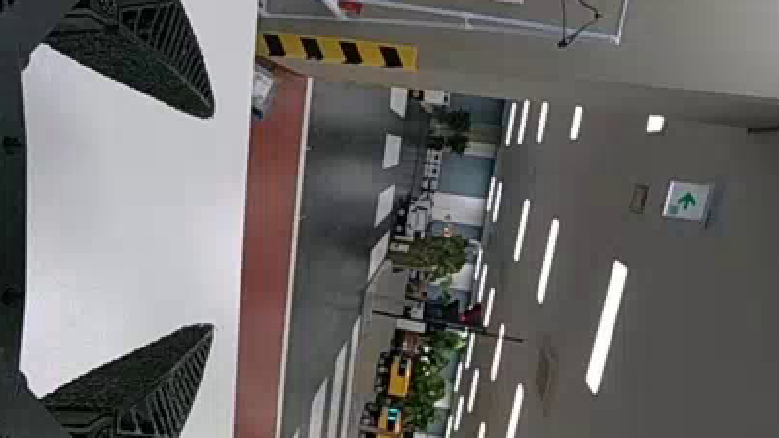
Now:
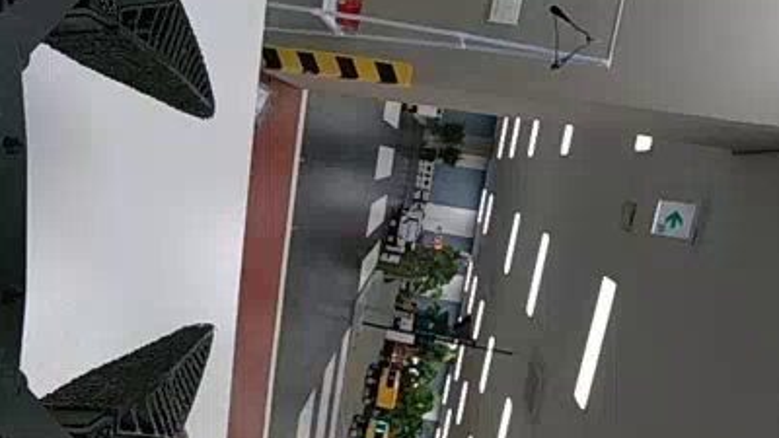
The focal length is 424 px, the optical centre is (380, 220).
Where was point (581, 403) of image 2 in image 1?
[592, 388]
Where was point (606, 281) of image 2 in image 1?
[618, 265]
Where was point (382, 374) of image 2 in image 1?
[393, 363]
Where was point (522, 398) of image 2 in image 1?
[534, 383]
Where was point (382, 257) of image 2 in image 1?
[391, 247]
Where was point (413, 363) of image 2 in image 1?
[424, 351]
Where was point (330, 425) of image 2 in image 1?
[342, 414]
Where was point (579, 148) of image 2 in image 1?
[589, 132]
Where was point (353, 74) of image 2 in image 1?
[357, 59]
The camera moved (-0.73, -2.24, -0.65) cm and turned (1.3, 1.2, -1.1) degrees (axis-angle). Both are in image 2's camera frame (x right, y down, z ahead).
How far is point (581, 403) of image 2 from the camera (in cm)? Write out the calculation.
Same point in image 1: (592, 388)
Lens distortion: small
Without the rotation = (592, 388) rotated by (-1.3, -1.2, 1.1) degrees = (580, 401)
Disparity in y = 401 - 403 = -2 px, too small to triangulate
Depth: about 386.3 cm
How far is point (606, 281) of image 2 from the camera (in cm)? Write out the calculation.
Same point in image 1: (618, 265)
Lens distortion: small
Without the rotation = (618, 265) rotated by (-1.3, -1.2, 1.1) degrees = (606, 279)
Disparity in y = 279 - 281 = -2 px, too small to triangulate
Depth: about 378.6 cm
